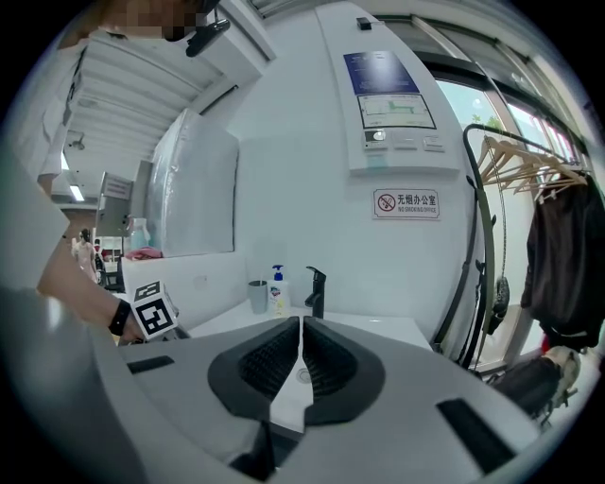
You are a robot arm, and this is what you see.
Q: camera to pixel <272, 240> distance pls
Use cm. Round it. Just the number.
A: 65
Q: Which is nearer in depth, pixel <337, 317> or pixel <283, 150>?
A: pixel <337, 317>
Q: Could you tell me how far apart pixel <337, 317> and pixel <272, 240> really are? Use cm. Round it. Just the number.
A: 43
Q: Of pixel <292, 165> and pixel <247, 212>, which sits deeper in the scene?
A: pixel <247, 212>
